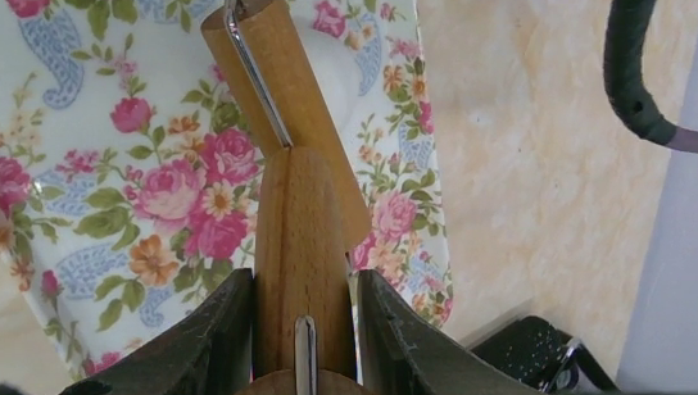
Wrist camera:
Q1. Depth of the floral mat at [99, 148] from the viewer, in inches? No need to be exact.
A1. 8in.

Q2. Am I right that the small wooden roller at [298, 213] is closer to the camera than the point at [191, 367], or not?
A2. Nope.

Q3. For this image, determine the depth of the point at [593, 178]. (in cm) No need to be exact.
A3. 47cm.

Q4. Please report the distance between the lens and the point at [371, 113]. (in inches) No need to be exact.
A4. 12in.

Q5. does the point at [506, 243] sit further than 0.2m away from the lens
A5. Yep.

